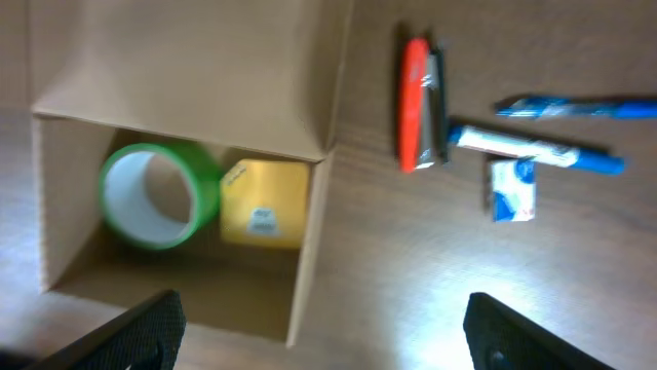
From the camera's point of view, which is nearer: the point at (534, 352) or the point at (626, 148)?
The point at (534, 352).

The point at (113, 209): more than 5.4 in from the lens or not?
Yes.

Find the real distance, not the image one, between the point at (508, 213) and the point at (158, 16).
Around 11.6 in.

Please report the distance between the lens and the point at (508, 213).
Around 11.1 in.

